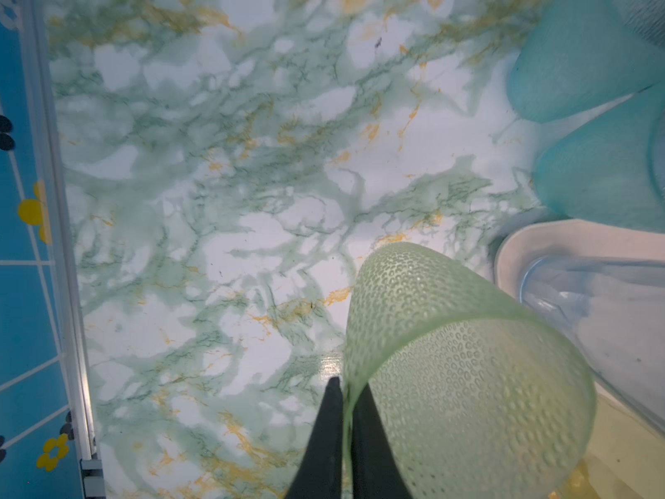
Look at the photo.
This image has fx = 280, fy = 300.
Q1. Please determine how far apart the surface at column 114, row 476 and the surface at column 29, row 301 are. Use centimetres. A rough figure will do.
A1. The distance is about 20cm.

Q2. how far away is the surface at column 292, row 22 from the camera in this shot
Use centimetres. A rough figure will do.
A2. I'd say 24cm.

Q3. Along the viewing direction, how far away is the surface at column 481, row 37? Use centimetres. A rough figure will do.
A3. That's 22cm.

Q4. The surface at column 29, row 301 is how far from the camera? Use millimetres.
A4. 333mm from the camera.

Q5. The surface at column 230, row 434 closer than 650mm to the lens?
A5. yes

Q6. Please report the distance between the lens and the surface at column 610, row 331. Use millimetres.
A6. Close to 135mm.

